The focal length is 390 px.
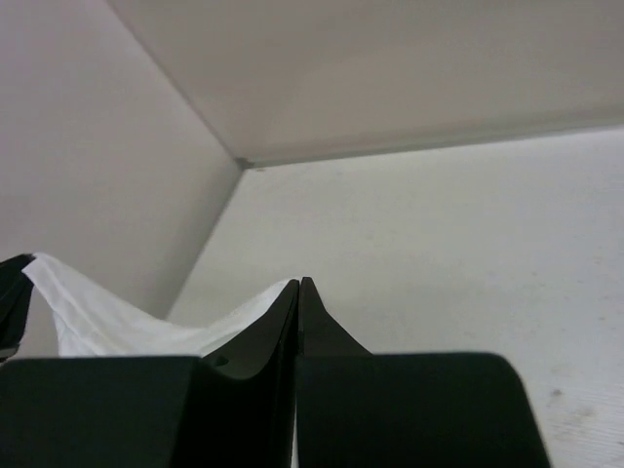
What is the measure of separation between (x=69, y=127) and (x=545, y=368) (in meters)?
0.861

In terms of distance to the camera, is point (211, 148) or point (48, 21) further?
point (211, 148)

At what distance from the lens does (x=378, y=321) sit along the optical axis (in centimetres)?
59.6

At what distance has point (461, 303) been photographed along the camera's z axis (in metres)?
0.551

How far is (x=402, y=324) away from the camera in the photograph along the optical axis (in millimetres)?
575

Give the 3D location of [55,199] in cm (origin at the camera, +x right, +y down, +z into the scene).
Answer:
(-47.4, -7.0, 69.5)

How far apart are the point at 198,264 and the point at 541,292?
683 mm

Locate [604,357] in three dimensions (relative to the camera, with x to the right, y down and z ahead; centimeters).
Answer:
(33.7, 13.8, 43.8)

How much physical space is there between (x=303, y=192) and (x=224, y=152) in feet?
1.071

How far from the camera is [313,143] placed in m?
0.913

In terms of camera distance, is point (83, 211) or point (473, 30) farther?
point (83, 211)

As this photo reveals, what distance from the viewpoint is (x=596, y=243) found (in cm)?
51.3

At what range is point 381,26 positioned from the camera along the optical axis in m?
0.611

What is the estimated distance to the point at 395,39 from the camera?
622 mm

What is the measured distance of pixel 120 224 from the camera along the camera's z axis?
2.642ft

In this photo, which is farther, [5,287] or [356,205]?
[356,205]

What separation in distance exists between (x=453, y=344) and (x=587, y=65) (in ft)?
1.490
